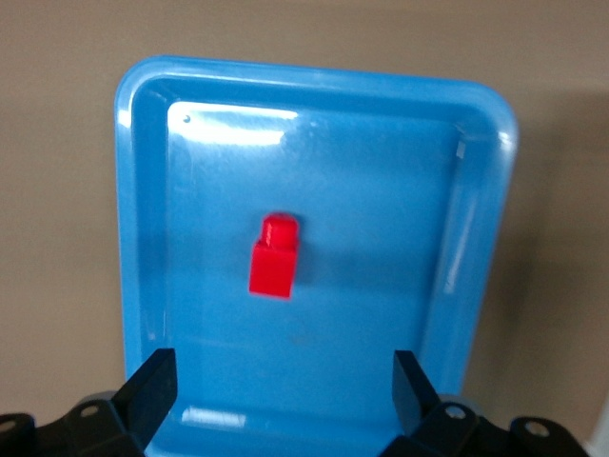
<question>What width must the gripper clear to close on the red block near column 273, row 255 (millimetres)?</question>
<answer>approximately 31 mm</answer>
<question>Along the viewing direction, how far away is the blue tray near column 457, row 238 (millimetres)?</question>
<answer>approximately 268 mm</answer>
<question>The red block near column 273, row 255 — real length (millimetres)?</question>
<answer>approximately 62 mm</answer>
